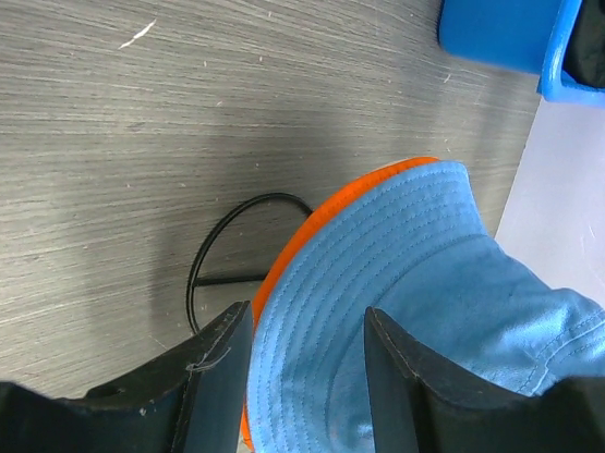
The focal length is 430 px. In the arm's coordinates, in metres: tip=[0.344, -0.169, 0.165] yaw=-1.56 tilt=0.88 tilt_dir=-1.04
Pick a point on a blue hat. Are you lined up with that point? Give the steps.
Blue hat: pixel (411, 253)
Going straight down, the gripper lands at: (113, 202)
Error right in the picture: about 0.100 m
Error up in the picture: about -0.018 m
Picture right, in the arm's axes = (cos(yaw), sin(yaw)) = (cos(-1.56), sin(-1.56)) = (0.011, -1.000)
Picture up, in the arm's axes = (-sin(yaw), cos(yaw)) = (1.000, 0.011)
Move = error right * picture right + error up * picture up = 0.100 * (0.011, -1.000) + (-0.018) * (1.000, 0.011) = (-0.017, -0.100) m
New position = tip + move = (0.344, -0.169) + (-0.017, -0.100) = (0.327, -0.269) m
Length of the move = sqrt((-0.017)^2 + (-0.100)^2) = 0.101 m
Lined up (within 0.02 m)? 0.101 >= 0.02, so no
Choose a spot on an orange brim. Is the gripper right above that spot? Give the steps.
Orange brim: pixel (350, 193)
Going straight down, the gripper lands at: (113, 202)
Error right in the picture: about 0.102 m
Error up in the picture: about 0.004 m
Picture right, in the arm's axes = (cos(yaw), sin(yaw)) = (cos(-1.56), sin(-1.56)) = (0.011, -1.000)
Picture up, in the arm's axes = (-sin(yaw), cos(yaw)) = (1.000, 0.011)
Move = error right * picture right + error up * picture up = 0.102 * (0.011, -1.000) + 0.004 * (1.000, 0.011) = (0.005, -0.102) m
New position = tip + move = (0.344, -0.169) + (0.005, -0.102) = (0.349, -0.271) m
Length of the move = sqrt(0.005^2 + (-0.102)^2) = 0.102 m
Lined up (within 0.02 m)? 0.102 >= 0.02, so no
